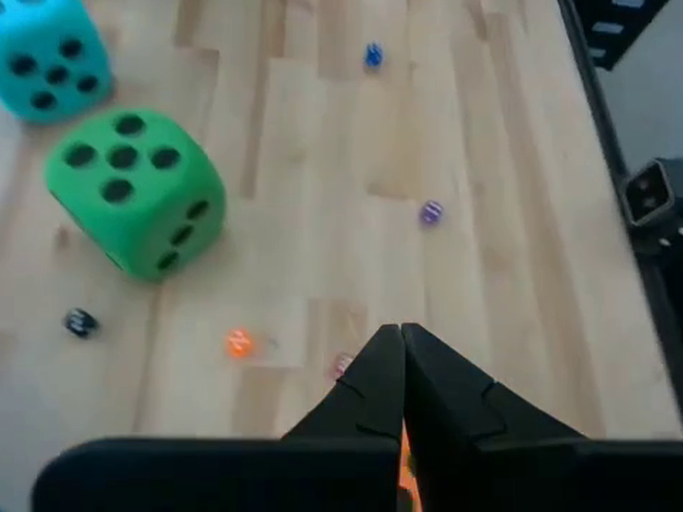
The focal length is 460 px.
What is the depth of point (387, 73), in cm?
43.6
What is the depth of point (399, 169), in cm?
38.8
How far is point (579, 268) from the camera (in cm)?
37.4
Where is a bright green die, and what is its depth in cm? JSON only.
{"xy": [133, 178], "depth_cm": 25.8}
